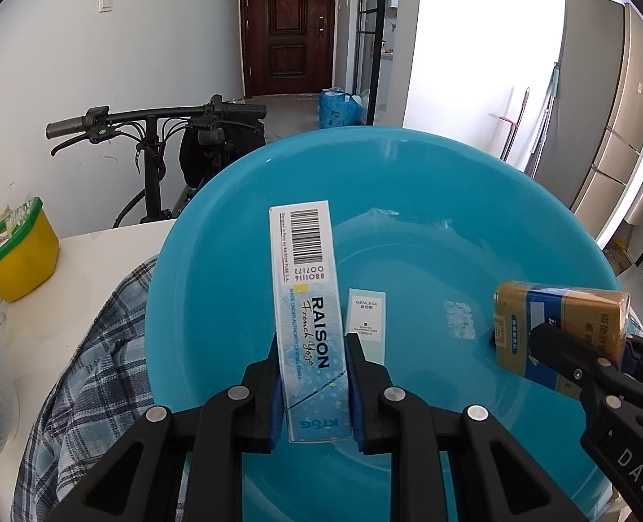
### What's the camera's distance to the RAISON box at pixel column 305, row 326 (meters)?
Maybe 0.089 meters.

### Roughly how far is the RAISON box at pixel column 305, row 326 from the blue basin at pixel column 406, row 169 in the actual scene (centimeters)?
They're about 21.5 centimeters apart.

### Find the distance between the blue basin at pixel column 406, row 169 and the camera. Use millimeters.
About 250 millimeters.

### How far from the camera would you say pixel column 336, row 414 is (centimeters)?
Estimated at 8.2 centimeters.

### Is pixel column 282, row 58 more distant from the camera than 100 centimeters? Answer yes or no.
yes

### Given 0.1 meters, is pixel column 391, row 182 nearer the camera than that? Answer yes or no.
no

